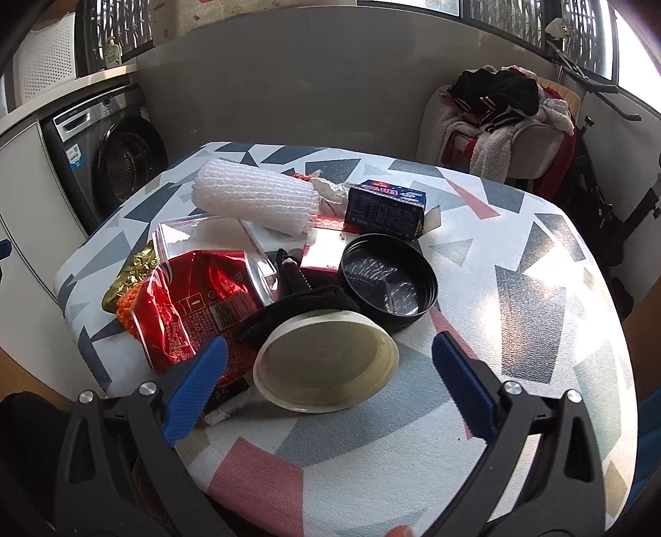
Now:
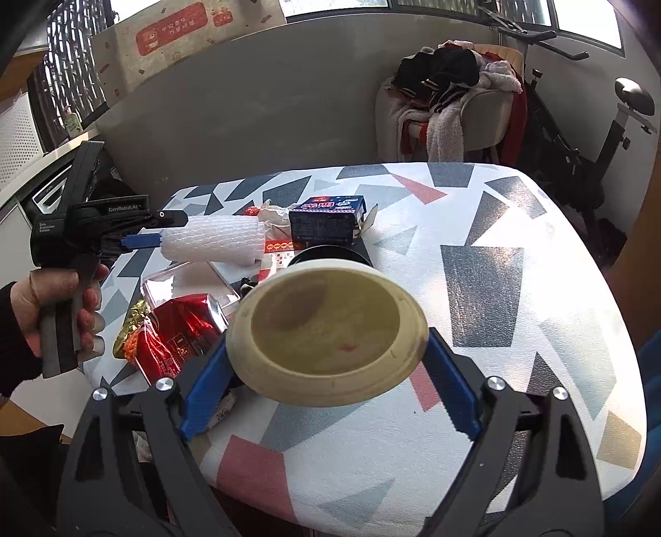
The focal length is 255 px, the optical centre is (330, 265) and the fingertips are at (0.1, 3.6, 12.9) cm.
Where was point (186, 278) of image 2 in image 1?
[211, 233]
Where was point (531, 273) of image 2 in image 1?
[571, 315]
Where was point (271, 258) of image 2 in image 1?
[319, 235]
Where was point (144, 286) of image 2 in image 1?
[158, 232]
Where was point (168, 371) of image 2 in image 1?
[174, 337]
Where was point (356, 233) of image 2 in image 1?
[418, 230]
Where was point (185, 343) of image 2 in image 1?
[202, 306]
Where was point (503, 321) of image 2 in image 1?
[546, 357]
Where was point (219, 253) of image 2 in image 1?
[262, 213]
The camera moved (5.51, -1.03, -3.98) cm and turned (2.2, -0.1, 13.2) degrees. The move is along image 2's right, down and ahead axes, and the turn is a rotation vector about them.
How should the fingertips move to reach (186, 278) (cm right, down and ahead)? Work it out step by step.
Match in image 1: (211, 233)
Lens distortion: too large to triangulate
Depth ≈ 28.3 cm
Right of the camera ≈ -18.0 cm
Down from the camera ≈ 1.7 cm
Offset = (right, down, depth) − fingertips = (-18.0, 1.7, 28.3) − (0.1, 3.6, 12.9) = (-18.1, -1.9, 15.4) cm
Between the fingers? no
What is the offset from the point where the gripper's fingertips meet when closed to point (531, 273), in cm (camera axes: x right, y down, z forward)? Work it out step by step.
Match in image 1: (571, 315)
Lens distortion: too large to triangulate
Depth ≈ 23.4 cm
Right of the camera ≈ 24.0 cm
Down from the camera ≈ 1.0 cm
Offset = (right, down, depth) − fingertips = (24.0, 1.0, 23.4) − (0.1, 3.6, 12.9) = (23.9, -2.6, 10.5) cm
Between the fingers? no
